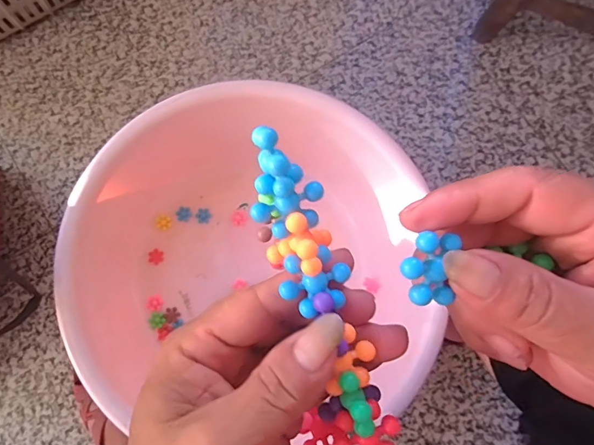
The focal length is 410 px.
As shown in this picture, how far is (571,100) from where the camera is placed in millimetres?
807

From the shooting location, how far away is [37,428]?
0.600 m

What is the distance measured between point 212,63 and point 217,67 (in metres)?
0.013

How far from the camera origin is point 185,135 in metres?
0.582

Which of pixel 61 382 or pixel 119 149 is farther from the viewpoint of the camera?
pixel 61 382

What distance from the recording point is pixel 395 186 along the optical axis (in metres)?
0.593

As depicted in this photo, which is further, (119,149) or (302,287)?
(119,149)

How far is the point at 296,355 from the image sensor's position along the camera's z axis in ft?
0.479

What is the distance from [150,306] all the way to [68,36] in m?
0.526

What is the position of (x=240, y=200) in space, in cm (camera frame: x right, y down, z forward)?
(-10.1, -3.7, 69.8)

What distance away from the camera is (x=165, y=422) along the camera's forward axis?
0.461ft

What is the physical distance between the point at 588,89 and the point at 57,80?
0.956 m

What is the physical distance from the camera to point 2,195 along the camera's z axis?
2.128 ft

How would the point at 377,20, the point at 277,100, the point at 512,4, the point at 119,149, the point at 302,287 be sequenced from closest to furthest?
the point at 302,287 < the point at 119,149 < the point at 277,100 < the point at 512,4 < the point at 377,20

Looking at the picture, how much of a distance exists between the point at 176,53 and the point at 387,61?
385 mm

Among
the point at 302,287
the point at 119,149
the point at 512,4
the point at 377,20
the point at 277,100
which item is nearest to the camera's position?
the point at 302,287

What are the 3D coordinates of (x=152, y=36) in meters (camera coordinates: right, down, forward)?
(-0.273, -0.347, 0.734)

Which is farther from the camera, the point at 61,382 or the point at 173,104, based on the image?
the point at 61,382

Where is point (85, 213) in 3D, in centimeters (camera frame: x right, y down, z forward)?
(-28.5, -1.2, 51.9)

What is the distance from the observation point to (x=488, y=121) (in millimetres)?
775

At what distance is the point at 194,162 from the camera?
62.8cm

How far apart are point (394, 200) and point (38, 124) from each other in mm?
617

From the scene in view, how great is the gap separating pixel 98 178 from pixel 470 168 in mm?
603
